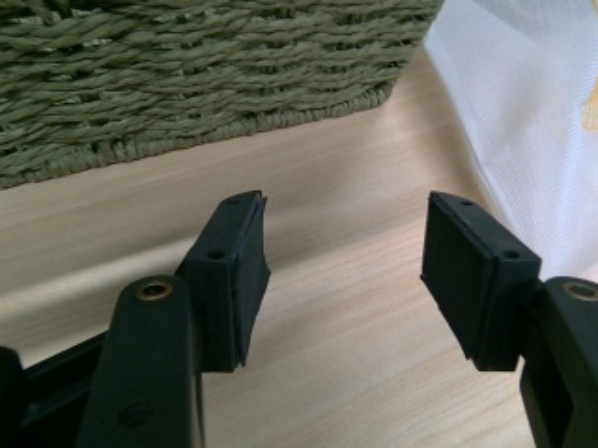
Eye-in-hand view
In this image, the depth of the woven basket at x=113, y=84 is roughly 11 centimeters.
In this image, the depth of the spot at x=17, y=144 is roughly 12 centimeters.
In this image, the depth of the spot at x=264, y=163 is roughly 15 centimeters.
In this image, the depth of the spot at x=212, y=185 is roughly 15 centimeters.
